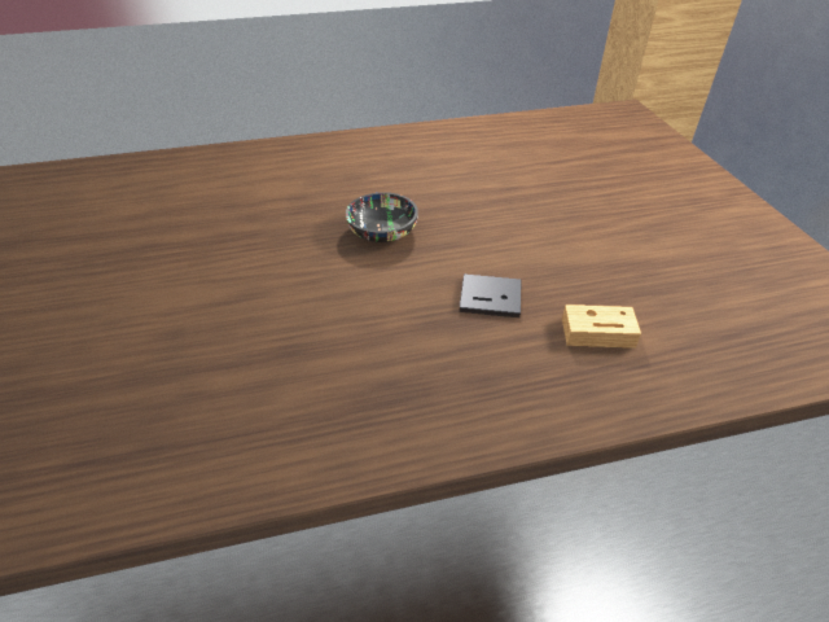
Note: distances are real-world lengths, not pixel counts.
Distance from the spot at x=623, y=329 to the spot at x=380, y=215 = 36.8 centimetres
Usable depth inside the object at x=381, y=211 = 2.9 centimetres
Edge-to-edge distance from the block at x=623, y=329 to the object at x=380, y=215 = 22.8 centimetres
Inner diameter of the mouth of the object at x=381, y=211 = 9.0 centimetres
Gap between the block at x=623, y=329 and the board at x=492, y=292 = 4.8 centimetres
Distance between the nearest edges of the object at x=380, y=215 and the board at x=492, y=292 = 10.0 centimetres
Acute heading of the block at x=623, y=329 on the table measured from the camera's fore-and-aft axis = 87°
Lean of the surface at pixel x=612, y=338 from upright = 2°
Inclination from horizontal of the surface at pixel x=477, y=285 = 0°
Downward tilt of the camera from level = 43°
